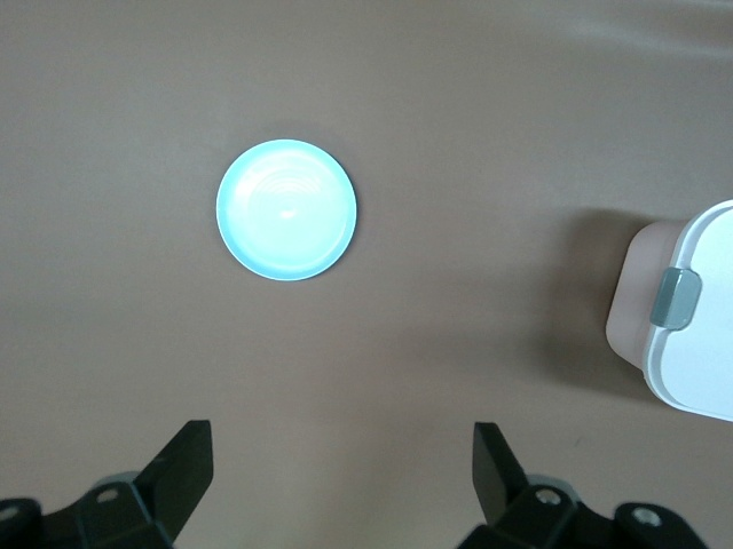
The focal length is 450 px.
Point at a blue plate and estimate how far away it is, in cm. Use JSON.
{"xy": [286, 200], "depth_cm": 59.2}
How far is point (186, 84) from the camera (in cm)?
57.6
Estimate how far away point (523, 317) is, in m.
0.623
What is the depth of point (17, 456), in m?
0.643
